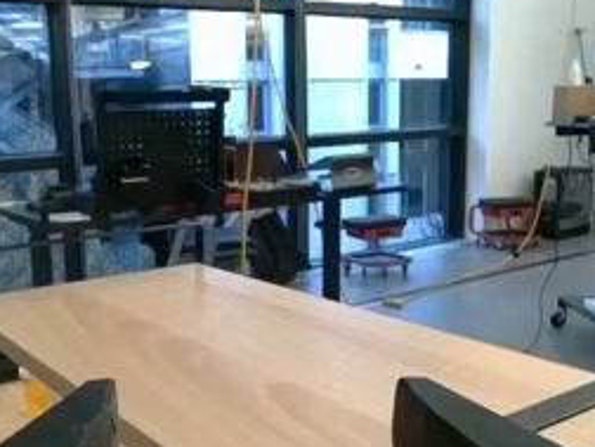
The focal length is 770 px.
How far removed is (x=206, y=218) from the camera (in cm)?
280.1

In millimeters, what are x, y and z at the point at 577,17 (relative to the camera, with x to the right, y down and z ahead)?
(1589, -1175, 4741)

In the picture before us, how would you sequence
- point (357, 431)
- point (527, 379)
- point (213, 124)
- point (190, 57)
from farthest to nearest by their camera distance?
point (190, 57)
point (213, 124)
point (527, 379)
point (357, 431)

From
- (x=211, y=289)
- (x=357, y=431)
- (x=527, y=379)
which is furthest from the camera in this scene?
(x=211, y=289)

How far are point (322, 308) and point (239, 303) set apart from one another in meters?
0.052

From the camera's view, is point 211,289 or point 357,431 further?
point 211,289

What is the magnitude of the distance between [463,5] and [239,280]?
4.585 m

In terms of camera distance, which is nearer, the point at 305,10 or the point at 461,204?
the point at 305,10

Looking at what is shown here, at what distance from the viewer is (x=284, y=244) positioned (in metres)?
4.378

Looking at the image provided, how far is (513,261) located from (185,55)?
2.413m

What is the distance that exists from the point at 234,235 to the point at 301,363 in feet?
11.882

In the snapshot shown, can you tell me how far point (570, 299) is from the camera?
381.4 centimetres

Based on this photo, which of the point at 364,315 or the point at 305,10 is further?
the point at 305,10

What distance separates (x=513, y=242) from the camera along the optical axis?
16.806 feet

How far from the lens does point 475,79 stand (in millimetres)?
4799

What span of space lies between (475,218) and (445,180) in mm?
312

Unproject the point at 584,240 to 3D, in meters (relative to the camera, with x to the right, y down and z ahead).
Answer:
(1.786, 0.116, 5.100)

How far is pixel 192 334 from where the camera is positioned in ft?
1.388

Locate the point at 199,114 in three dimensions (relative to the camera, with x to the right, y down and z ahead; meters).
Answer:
(-0.341, -0.369, 2.631)

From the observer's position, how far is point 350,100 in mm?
4485

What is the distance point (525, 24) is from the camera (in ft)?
15.595

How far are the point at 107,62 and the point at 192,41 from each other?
1.506ft

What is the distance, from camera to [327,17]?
427.3 cm
